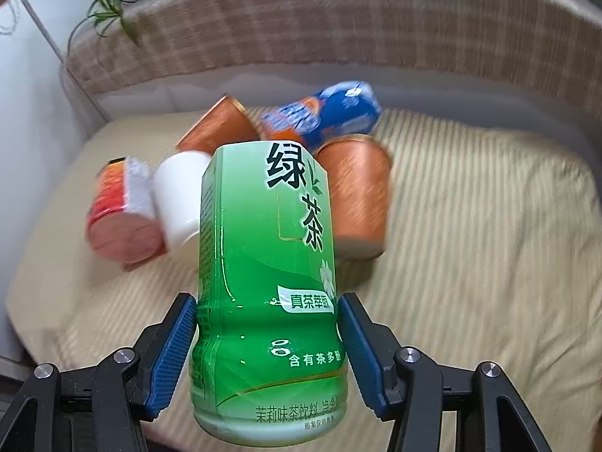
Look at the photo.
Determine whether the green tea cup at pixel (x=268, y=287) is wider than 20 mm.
yes
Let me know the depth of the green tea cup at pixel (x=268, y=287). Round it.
around 9 cm
